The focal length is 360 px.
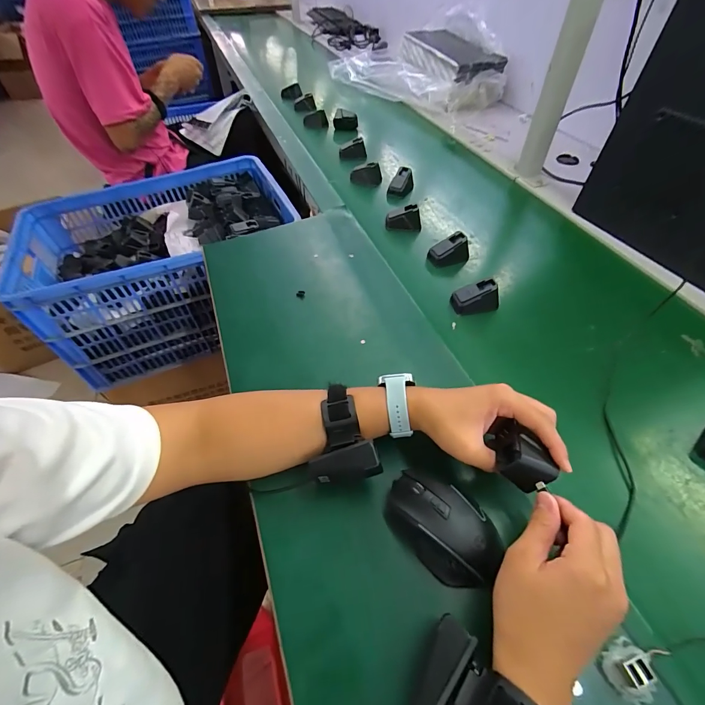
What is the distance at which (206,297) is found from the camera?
791 mm

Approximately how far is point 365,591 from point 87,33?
122.1 cm

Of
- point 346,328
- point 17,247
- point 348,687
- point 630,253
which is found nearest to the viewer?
point 348,687

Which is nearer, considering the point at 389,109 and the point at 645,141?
the point at 645,141

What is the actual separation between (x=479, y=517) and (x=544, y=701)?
4.89 inches

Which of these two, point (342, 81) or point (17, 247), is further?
point (342, 81)

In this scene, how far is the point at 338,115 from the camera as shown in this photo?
1010 mm

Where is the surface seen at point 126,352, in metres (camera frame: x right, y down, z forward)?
(-0.517, -0.001, 0.814)

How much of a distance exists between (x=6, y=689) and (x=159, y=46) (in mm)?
2914

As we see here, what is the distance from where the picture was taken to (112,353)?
0.804 m

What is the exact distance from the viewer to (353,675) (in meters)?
0.291

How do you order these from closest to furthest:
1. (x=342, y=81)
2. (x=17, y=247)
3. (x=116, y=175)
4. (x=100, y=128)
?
(x=17, y=247)
(x=100, y=128)
(x=116, y=175)
(x=342, y=81)

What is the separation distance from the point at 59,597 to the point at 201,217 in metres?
0.807

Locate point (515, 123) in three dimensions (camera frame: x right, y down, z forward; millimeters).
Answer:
(459, -644, 1001)

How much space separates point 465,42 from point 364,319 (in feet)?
3.939

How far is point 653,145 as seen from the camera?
555 mm

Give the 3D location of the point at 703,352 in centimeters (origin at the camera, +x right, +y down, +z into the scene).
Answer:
(49.0, 0.0, 49.6)

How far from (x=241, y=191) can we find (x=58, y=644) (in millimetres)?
919

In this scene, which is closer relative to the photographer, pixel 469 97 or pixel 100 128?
pixel 100 128

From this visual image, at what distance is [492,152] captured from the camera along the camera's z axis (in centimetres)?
90.6

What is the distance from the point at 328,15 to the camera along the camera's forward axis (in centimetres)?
180.9

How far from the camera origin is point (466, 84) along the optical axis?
1.023m

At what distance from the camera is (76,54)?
0.836m
